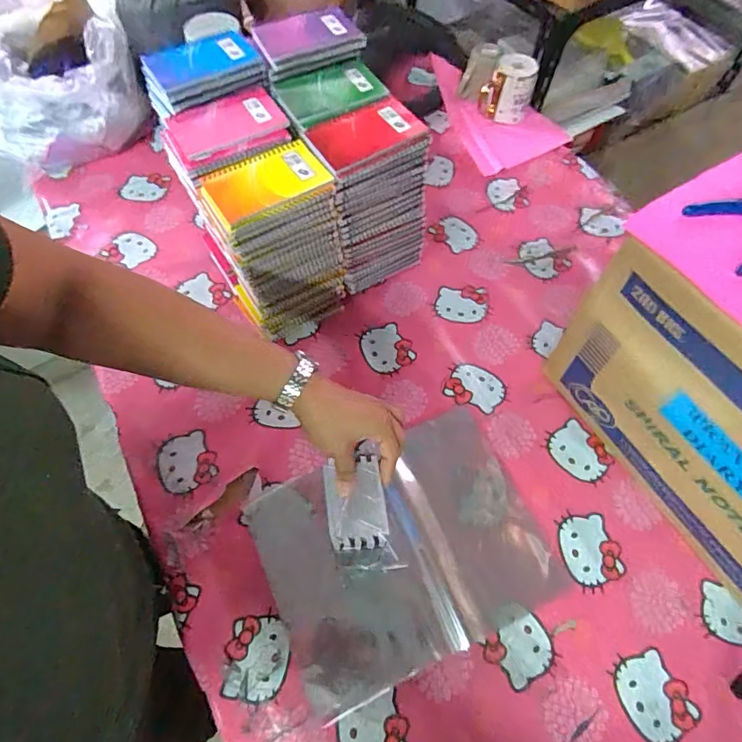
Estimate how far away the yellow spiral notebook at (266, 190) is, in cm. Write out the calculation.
Edges: (207, 206), (320, 162)
Real size ~ 14.0 cm
Size in pixels = sqrt((320 - 207)**2 + (206 - 162)**2) = 121 px
Focal length ~ 480 px
Depth = focal length * real size / size in pixels = 480 * 14.0 / 121 = 55.5 cm
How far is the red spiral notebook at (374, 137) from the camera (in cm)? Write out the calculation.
Edges: (321, 157), (410, 111)
Real size ~ 12.3 cm
Size in pixels = sqrt((410 - 321)**2 + (157 - 111)**2) = 100 px
Depth = focal length * real size / size in pixels = 480 * 12.3 / 100 = 59.0 cm
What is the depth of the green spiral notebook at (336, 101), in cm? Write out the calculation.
Edges: (283, 109), (371, 72)
Real size ~ 12.7 cm
Size in pixels = sqrt((371 - 283)**2 + (109 - 72)**2) = 95 px
Depth = focal length * real size / size in pixels = 480 * 12.7 / 95 = 64.2 cm
